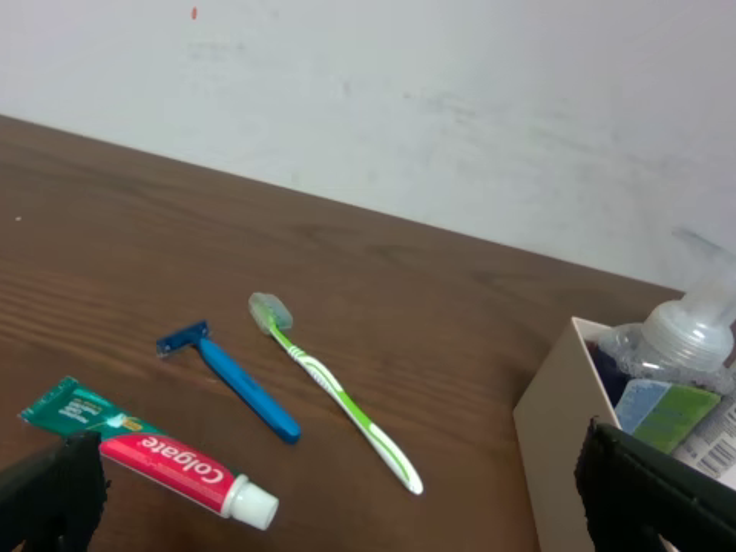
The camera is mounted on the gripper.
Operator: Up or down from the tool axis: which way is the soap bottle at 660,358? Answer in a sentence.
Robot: Move down.
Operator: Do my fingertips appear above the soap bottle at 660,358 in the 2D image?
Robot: No.
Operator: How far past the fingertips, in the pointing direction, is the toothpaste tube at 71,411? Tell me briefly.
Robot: Close to 0.141 m.
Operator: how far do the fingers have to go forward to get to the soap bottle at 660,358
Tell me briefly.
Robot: About 0.159 m, forward only.
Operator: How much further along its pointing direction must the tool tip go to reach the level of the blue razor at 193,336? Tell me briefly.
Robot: 0.221 m or so.
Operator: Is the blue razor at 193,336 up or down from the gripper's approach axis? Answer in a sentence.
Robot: Move down.
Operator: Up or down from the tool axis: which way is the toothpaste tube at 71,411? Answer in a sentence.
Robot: You'd move down.
